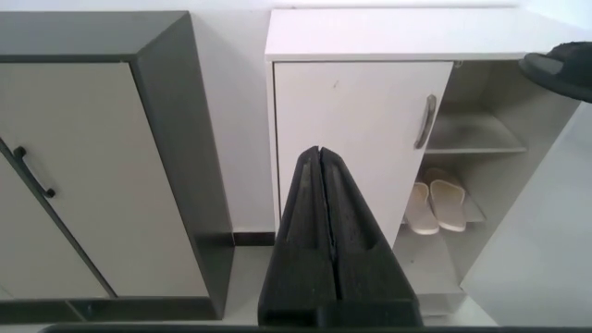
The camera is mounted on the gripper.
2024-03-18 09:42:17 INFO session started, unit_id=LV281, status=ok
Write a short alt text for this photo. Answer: A white cabinet with a pair of pale slippers on one of its open shelves stands beside a grey cabinet.
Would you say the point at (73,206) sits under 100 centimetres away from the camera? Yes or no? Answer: Yes
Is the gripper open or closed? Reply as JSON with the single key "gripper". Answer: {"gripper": "closed"}
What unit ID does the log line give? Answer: The unit ID in the log line is LV281.
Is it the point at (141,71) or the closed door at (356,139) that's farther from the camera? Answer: The closed door at (356,139)
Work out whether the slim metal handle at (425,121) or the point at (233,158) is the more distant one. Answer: The point at (233,158)
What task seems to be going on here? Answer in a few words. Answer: Opening or closing a cabinet
